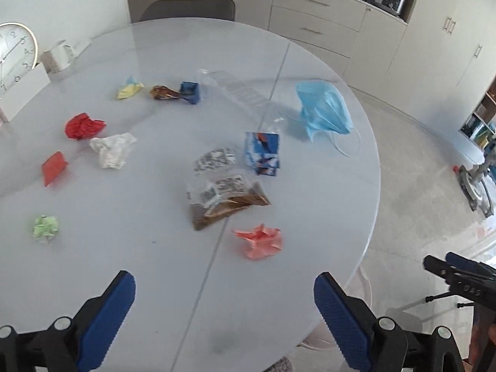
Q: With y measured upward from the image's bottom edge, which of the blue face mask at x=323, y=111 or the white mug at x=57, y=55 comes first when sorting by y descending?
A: The white mug.
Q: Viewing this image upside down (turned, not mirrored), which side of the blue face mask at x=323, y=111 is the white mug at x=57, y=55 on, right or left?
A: Right.
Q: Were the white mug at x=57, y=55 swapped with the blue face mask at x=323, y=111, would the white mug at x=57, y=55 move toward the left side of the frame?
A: No.
